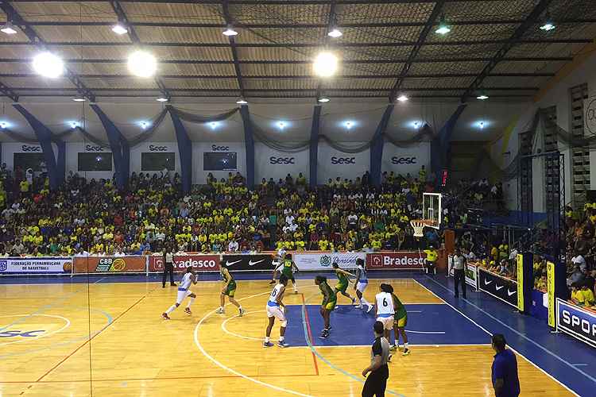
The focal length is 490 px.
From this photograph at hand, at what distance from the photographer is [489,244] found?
23547 mm

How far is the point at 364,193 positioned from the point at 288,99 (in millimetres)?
8090

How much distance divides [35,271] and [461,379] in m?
22.1

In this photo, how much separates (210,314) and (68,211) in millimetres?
16943

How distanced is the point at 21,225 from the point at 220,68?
48.6 feet

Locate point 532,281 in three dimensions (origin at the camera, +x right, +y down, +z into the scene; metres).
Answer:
(7.22, 2.55, 15.00)

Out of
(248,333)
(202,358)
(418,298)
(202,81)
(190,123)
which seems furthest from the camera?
(190,123)

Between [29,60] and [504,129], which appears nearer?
[29,60]

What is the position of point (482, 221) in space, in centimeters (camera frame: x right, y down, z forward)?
(1030, 126, 2720)

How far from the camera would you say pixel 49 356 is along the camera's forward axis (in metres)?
11.5

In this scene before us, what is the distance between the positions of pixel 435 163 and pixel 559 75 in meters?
9.75

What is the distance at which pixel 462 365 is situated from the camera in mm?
10688

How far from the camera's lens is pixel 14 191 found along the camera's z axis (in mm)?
31078

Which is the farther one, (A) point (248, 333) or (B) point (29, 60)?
(B) point (29, 60)

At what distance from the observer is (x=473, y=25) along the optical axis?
2023 cm

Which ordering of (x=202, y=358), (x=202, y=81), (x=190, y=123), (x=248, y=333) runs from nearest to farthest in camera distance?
(x=202, y=358) → (x=248, y=333) → (x=202, y=81) → (x=190, y=123)

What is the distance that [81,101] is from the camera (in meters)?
26.7

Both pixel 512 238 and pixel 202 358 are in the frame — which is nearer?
pixel 202 358

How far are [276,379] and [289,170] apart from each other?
2488 cm

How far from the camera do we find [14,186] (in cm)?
3155

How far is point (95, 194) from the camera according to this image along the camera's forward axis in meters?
30.5

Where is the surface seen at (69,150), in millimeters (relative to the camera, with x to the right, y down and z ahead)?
(-15437, -3249, 32969)

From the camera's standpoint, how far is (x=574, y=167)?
2519cm
